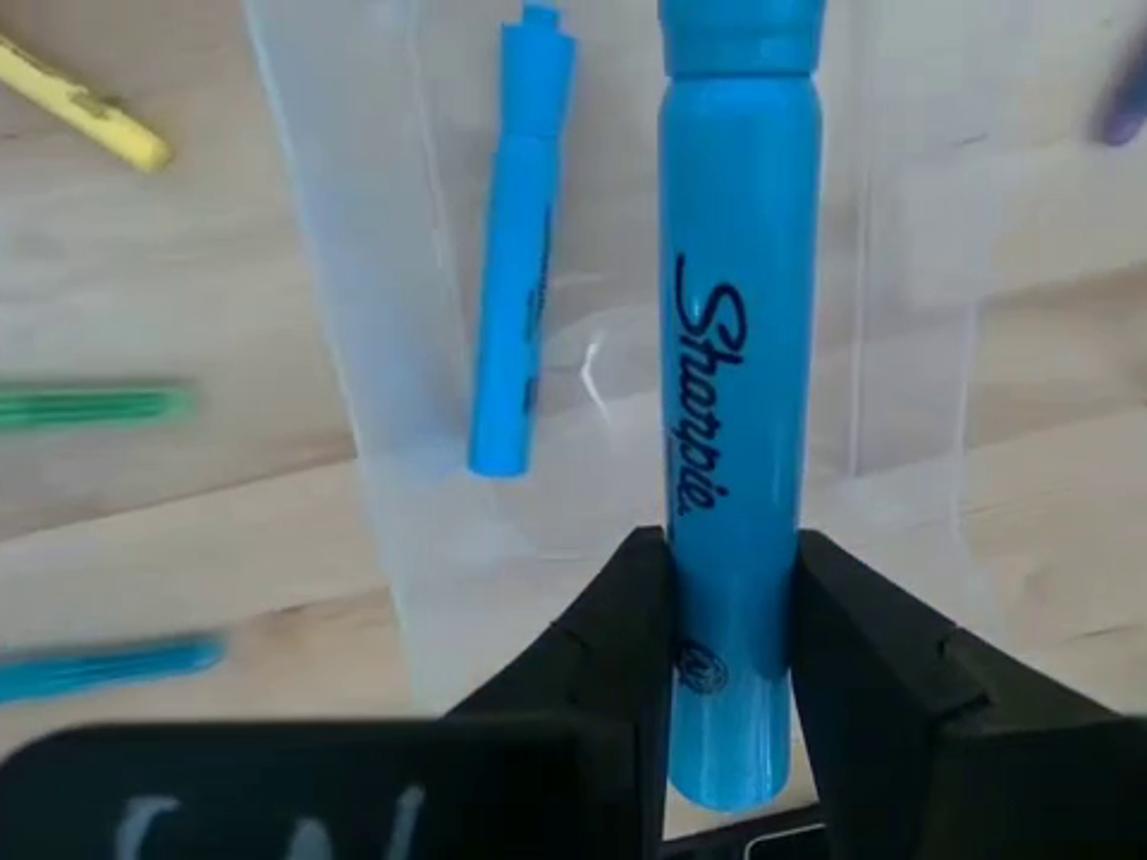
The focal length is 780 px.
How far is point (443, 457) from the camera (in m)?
0.239
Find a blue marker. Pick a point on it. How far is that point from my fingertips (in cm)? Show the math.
Where the fingertips would meet: at (735, 573), depth ≈ 11.0 cm
Blue marker: at (744, 44), depth ≈ 7.2 cm
Ahead = object depth − fingertip depth = 7.2 − 11.0 = -3.8 cm
Right of the fingertips ≈ -0.3 cm
Down from the fingertips ≈ -5.6 cm
Distance = √(ahead² + right² + down²) = √((-3.8)² + (-0.3)² + (-5.6)²) = 6.8 cm
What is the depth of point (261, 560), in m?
0.246
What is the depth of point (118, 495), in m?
0.232
